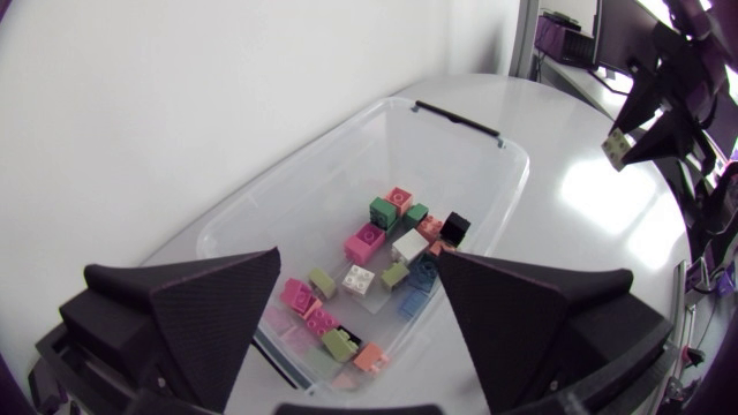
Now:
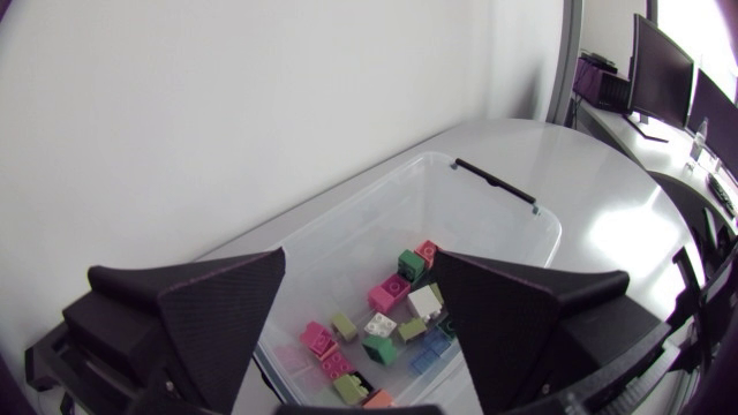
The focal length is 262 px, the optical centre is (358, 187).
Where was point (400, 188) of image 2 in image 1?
[363, 133]
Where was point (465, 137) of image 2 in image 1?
[427, 92]
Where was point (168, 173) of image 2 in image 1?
[135, 153]
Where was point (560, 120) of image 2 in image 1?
[524, 75]
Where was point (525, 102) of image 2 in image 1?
[487, 59]
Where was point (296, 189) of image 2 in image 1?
[262, 155]
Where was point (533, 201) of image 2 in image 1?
[497, 134]
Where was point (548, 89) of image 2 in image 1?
[509, 46]
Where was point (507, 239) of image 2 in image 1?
[476, 175]
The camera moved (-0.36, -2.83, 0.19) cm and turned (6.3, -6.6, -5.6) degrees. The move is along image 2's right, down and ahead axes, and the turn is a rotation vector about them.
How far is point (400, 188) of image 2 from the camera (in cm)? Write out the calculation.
Same point in image 1: (363, 133)
Lens distortion: small
With the camera's turn undone = (363, 133) rotated by (-6.3, 6.6, 5.6) degrees = (397, 164)
Disparity in y = 164 - 188 = -24 px
Pixels from centre = 164 - 187 = -23 px
Depth = (focal length · move down - pixels from centre · move ahead) / disparity = (262 · (-2.83) - (-23) · 0.19) / (-24) = (-741.46 - (-4.37)) / (-24) = -737.09 / (-24) = 30.7 cm
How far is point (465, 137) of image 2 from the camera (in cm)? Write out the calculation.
Same point in image 1: (427, 92)
Lens distortion: too large to triangulate
Depth ≈ 66.7 cm
